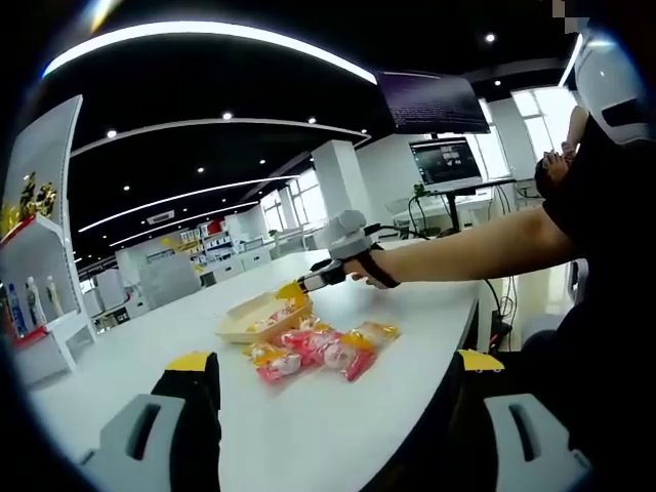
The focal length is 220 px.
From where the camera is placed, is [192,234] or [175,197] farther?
[192,234]

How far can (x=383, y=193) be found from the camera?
16.394ft

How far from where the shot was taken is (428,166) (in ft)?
2.83

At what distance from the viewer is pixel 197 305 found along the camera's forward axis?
690 millimetres

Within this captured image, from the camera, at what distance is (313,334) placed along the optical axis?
28.1cm

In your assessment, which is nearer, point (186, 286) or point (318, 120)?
point (186, 286)

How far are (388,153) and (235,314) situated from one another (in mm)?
5106

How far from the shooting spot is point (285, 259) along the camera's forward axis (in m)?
1.22

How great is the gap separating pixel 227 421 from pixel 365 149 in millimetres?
5669

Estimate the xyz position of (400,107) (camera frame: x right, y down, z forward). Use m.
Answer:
(0.270, -0.596, 0.732)

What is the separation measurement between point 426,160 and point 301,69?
2.42 metres

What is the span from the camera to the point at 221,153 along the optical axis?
3.52 meters

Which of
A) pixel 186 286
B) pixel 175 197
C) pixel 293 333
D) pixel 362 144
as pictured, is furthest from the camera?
pixel 362 144

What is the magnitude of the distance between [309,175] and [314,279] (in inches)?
210.22

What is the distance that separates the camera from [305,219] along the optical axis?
18.077ft

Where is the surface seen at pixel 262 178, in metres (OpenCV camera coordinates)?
(-1.893, -1.869, 5.242)

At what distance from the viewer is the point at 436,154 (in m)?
0.86

